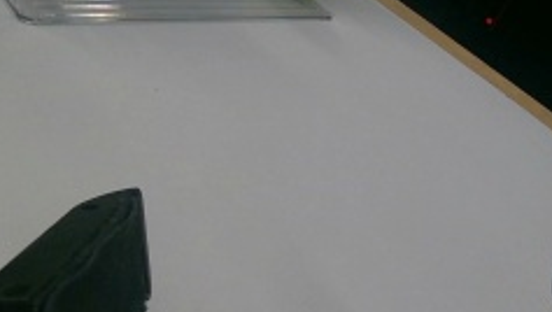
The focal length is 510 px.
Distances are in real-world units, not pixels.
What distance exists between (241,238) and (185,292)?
0.038 meters

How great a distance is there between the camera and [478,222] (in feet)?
0.930

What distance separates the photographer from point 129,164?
0.232 m

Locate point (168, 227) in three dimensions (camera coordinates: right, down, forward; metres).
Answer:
(-0.044, 0.030, 0.212)

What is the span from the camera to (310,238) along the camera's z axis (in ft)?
0.760

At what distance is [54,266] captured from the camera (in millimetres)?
70

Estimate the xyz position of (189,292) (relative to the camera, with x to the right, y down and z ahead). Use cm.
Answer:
(-3.2, 5.1, 19.1)

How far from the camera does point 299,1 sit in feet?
1.453

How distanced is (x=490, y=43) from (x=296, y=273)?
1.982 meters

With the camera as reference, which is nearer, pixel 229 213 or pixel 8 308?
pixel 8 308

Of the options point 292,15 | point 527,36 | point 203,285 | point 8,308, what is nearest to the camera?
point 8,308

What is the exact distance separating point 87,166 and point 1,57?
0.085 m

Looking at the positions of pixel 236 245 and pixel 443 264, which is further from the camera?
pixel 443 264

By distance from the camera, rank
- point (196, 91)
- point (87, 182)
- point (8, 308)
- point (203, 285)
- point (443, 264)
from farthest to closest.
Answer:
point (196, 91) → point (443, 264) → point (87, 182) → point (203, 285) → point (8, 308)

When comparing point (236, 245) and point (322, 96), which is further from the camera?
point (322, 96)

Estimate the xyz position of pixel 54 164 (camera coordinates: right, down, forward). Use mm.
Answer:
(-93, 4, 218)

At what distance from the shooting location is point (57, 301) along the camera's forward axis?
0.065 metres

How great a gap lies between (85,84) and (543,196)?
292 mm

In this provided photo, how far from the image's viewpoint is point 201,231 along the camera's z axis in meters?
0.215

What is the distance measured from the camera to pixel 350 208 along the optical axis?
0.842 feet

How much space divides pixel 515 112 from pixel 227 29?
0.822ft

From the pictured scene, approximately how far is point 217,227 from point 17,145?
0.091m

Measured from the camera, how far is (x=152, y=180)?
0.229m
